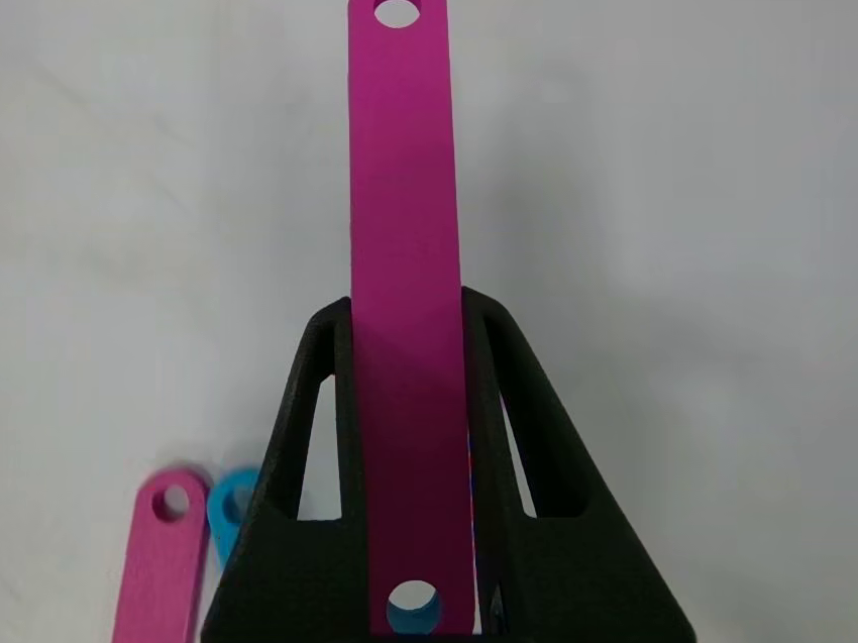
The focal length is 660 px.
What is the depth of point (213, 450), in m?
0.170
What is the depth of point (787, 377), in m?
0.171
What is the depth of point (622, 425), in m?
0.169
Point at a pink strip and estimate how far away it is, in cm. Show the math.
Location: (404, 226)
Opposite edges: (351, 307), (461, 301)
Size in the image = √((461 - 351)² + (307 - 301)²) = 110 px
Actual size ≈ 2.0 cm
Depth = focal length × actual size / size in the image = 660 × 2.0 / 110 = 12.0 cm
